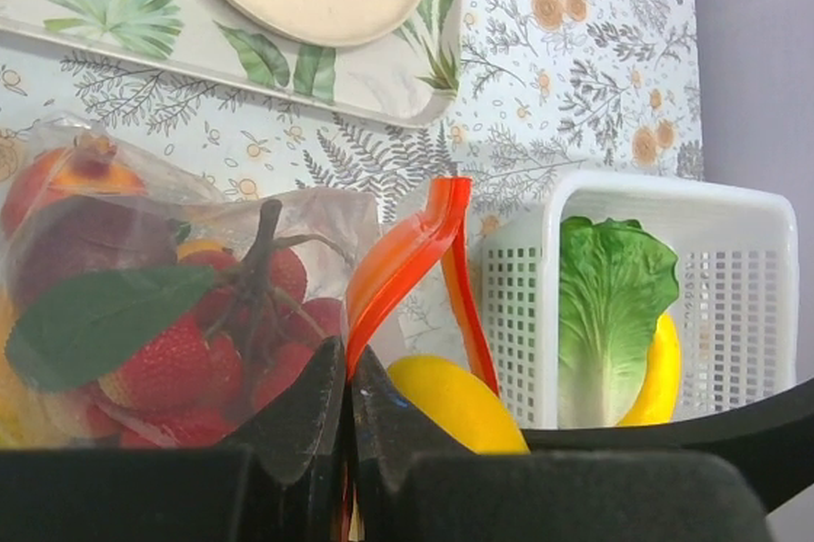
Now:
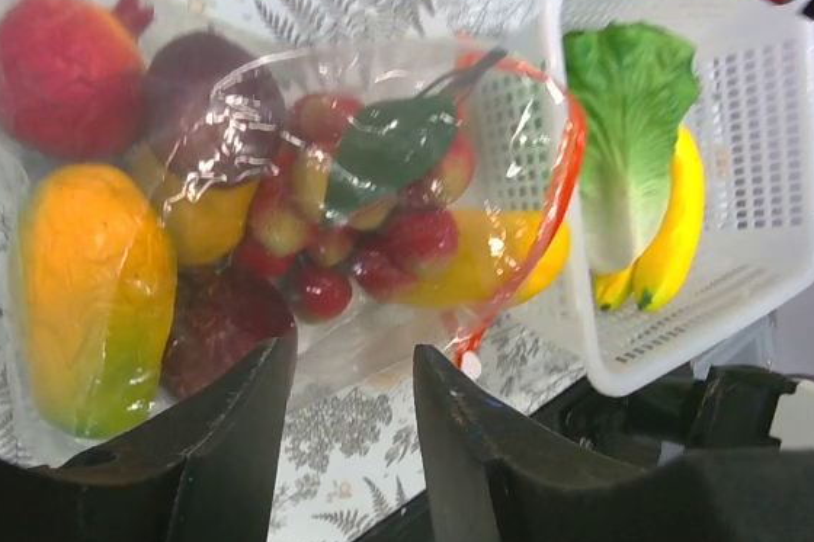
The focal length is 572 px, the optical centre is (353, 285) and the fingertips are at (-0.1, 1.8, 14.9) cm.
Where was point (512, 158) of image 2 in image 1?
[505, 320]
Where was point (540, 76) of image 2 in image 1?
[538, 256]
